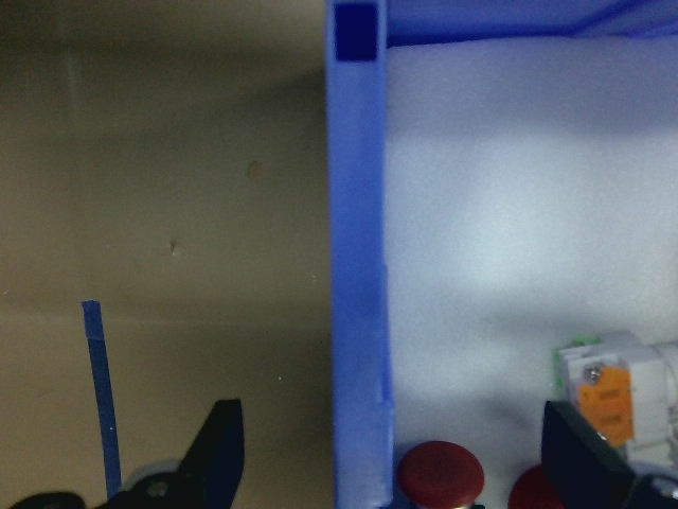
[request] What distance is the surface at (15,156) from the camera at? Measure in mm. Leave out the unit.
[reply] 241
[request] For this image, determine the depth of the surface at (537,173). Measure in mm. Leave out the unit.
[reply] 228
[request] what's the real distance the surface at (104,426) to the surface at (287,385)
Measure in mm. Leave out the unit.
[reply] 108
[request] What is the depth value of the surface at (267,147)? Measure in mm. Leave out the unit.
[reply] 232
